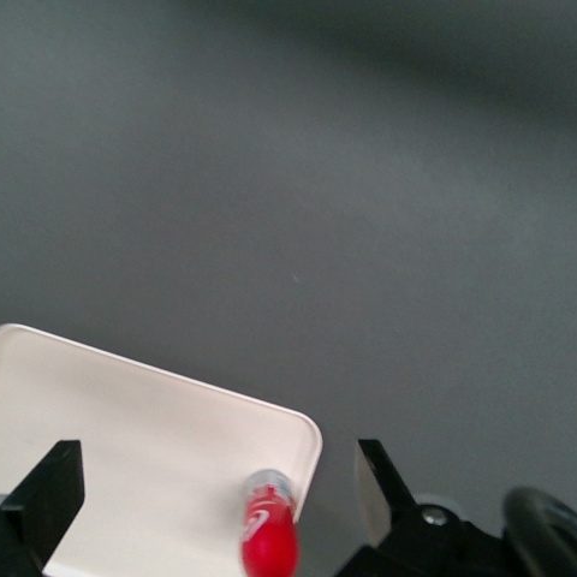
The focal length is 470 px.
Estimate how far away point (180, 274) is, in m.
0.493
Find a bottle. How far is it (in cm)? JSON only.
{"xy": [268, 541], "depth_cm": 39.0}
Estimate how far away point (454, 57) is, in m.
0.468
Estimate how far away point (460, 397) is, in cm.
49.1
